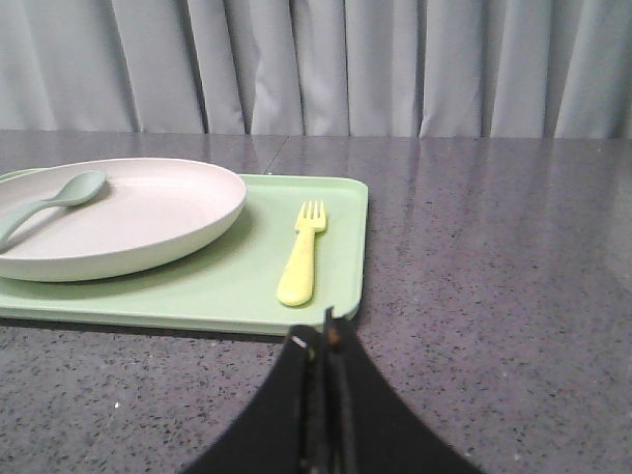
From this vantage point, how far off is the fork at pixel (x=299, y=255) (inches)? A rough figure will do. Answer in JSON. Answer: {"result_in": 14}
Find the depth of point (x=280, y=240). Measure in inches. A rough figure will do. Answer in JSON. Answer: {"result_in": 16}
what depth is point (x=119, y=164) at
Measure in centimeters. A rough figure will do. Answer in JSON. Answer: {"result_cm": 51}
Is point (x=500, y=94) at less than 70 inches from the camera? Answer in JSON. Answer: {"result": true}
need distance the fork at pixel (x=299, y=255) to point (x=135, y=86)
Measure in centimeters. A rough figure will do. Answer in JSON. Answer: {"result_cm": 51}
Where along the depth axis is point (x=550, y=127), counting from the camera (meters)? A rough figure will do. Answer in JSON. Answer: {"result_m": 0.72}
